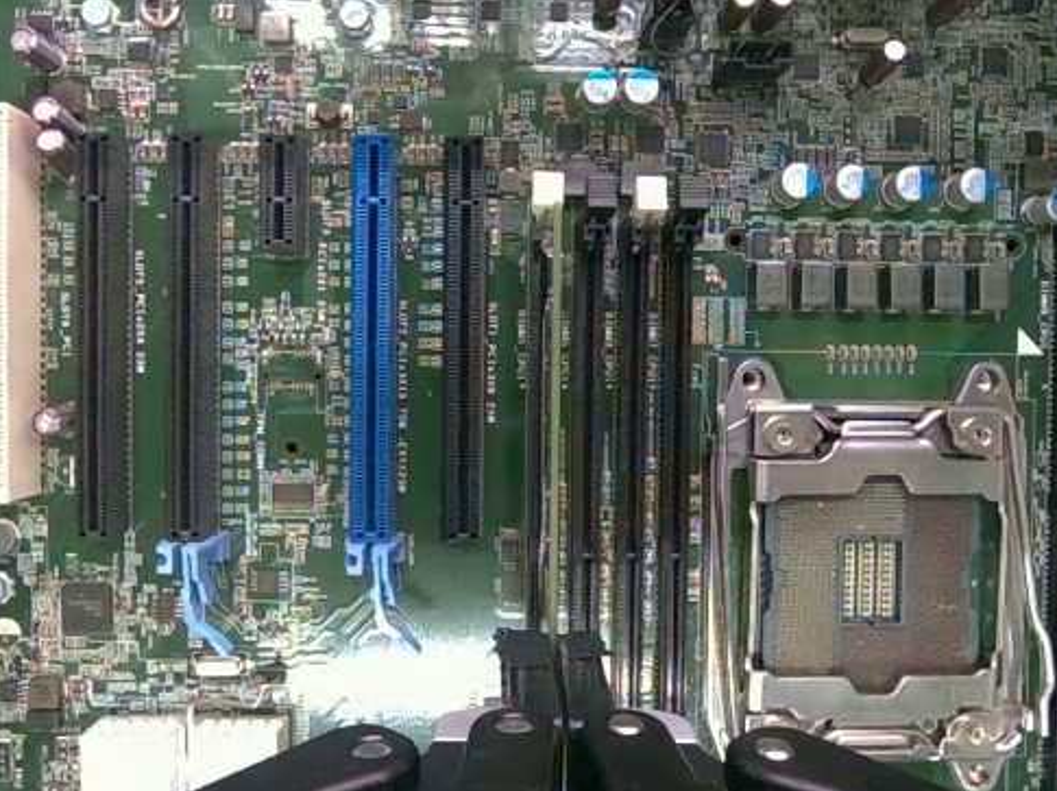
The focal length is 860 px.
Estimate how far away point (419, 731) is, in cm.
20.0
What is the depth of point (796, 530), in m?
0.20
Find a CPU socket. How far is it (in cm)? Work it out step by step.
Pixel: (870, 574)
Opposite edges: (704, 573), (1033, 579)
Size in the image = √((1033 − 704)² + (579 − 573)²) = 329 px
True size ≈ 7.8 cm
Depth = focal length × true size / size in the image = 860 × 7.8 / 329 = 20.4 cm
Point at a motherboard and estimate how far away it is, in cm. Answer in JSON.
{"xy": [371, 319], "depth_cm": 19.3}
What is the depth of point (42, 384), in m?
0.20
